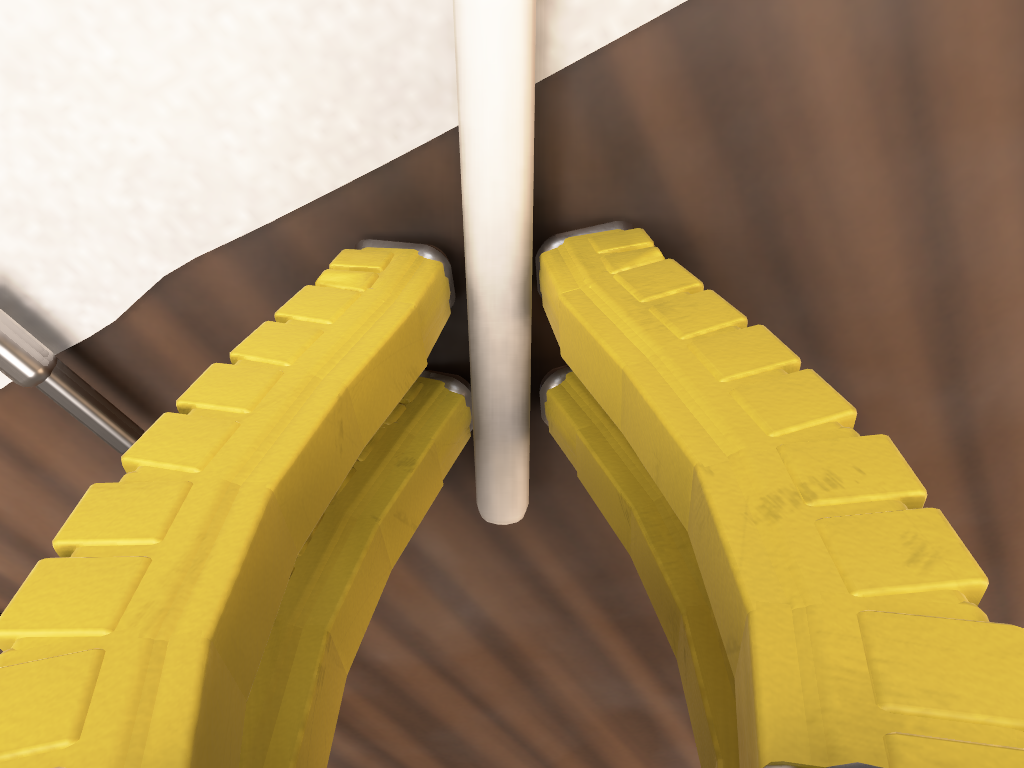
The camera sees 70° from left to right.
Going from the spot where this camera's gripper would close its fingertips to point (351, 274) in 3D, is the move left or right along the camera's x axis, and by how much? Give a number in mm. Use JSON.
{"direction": "left", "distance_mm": 26}

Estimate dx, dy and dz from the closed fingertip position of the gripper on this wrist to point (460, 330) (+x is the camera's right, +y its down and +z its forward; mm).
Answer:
(-9, -2, 4)

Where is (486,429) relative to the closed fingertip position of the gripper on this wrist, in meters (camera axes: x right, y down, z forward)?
(-0.003, 0.018, 0.002)

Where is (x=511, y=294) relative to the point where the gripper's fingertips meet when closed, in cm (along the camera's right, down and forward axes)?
(0.2, -0.7, -1.8)

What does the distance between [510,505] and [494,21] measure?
0.098 m

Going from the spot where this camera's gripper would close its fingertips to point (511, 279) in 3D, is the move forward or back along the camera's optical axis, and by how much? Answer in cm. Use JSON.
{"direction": "back", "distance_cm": 1.9}

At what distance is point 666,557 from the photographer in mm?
112

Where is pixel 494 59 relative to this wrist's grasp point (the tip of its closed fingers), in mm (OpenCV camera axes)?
(0, -38, -42)

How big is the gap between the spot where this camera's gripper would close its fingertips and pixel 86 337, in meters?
0.086

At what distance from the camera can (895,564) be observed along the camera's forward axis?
70 millimetres

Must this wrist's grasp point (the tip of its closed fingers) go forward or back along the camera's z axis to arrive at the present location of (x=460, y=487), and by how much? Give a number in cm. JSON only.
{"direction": "forward", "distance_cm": 3.3}

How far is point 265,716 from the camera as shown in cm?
9.6

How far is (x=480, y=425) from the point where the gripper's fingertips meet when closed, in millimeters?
18

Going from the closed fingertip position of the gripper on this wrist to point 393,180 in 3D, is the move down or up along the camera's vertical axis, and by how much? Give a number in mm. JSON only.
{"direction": "up", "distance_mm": 28}

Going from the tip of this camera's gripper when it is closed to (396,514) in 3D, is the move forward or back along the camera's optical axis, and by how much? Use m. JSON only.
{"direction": "back", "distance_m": 0.019}

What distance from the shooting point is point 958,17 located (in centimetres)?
11.4

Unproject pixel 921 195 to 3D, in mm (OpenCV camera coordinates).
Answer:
(75, -34, 133)

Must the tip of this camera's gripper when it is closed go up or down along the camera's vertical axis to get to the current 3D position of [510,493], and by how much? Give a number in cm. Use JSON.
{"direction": "down", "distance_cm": 3.3}
